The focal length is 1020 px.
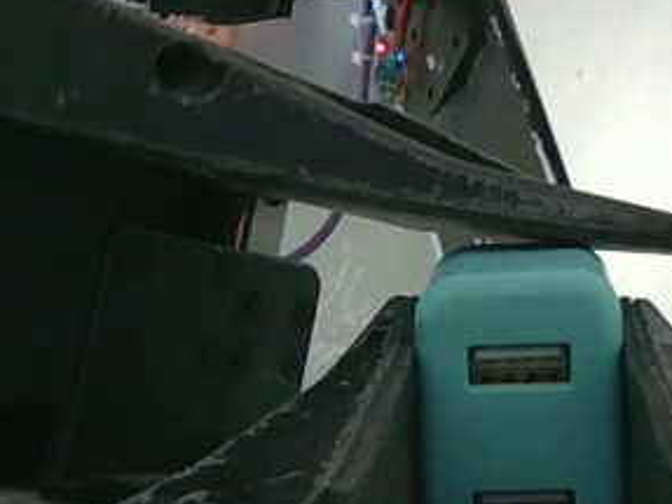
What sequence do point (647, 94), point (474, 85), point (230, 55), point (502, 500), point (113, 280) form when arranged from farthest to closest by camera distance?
1. point (474, 85)
2. point (647, 94)
3. point (113, 280)
4. point (230, 55)
5. point (502, 500)

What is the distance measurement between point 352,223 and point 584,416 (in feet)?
1.86

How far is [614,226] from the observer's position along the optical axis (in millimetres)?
143

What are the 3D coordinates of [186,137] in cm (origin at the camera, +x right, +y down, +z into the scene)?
(-1.9, -1.5, 14.0)

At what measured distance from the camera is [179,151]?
0.14 m

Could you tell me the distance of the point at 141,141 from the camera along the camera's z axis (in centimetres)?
13.8

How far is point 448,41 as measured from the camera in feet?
1.65

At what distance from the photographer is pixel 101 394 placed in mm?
167

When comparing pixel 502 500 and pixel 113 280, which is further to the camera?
pixel 113 280

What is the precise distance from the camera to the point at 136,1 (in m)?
0.49

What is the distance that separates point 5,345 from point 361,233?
516 millimetres

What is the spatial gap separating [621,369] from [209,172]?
0.06m

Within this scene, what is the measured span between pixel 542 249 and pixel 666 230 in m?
0.02

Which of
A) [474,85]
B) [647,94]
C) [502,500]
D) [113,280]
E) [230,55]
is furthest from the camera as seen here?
[474,85]

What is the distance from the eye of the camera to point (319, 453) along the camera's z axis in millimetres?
90

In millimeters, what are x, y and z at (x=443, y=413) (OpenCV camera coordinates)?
(13, 19, 123)

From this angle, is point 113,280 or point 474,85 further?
point 474,85

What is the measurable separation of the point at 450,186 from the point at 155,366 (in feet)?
0.20

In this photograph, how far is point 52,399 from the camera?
16.1 cm

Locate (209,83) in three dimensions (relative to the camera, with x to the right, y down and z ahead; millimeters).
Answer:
(-16, -23, 142)

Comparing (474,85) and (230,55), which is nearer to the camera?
(230,55)

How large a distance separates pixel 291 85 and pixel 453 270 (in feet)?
0.12

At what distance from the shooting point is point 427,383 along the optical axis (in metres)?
0.12
